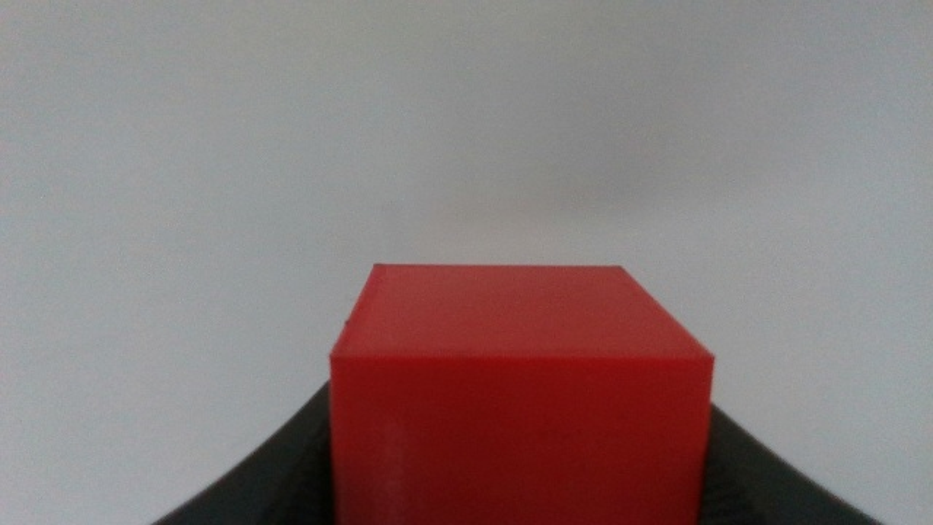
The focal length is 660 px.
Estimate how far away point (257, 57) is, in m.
0.158
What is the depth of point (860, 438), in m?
0.184
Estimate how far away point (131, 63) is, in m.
0.158
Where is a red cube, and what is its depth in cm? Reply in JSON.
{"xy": [521, 385], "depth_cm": 8.1}
